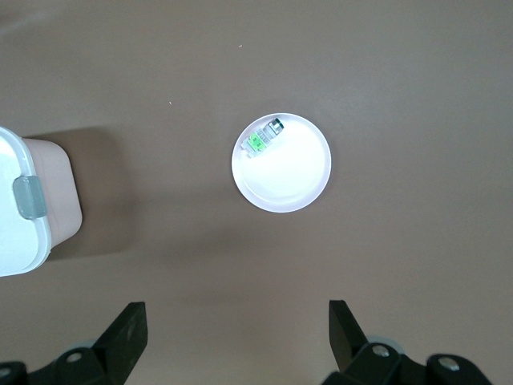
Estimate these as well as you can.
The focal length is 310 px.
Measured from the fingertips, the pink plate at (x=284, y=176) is 44.5 centimetres away.
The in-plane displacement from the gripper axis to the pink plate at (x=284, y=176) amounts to 6.4 centimetres to the right and 4.2 centimetres up.
